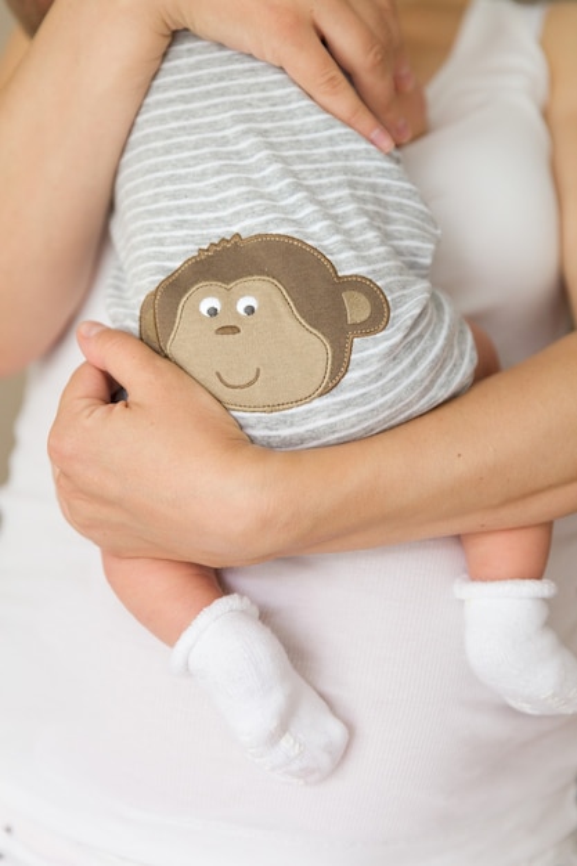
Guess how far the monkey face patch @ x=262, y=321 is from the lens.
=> About 65.2 centimetres from the camera.
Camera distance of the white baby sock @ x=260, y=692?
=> The depth is 64.2 centimetres.
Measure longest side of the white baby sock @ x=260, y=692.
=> It's 8.6 centimetres long.
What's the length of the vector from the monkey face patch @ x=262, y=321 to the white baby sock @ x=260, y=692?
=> Best guess: 15.4 centimetres.
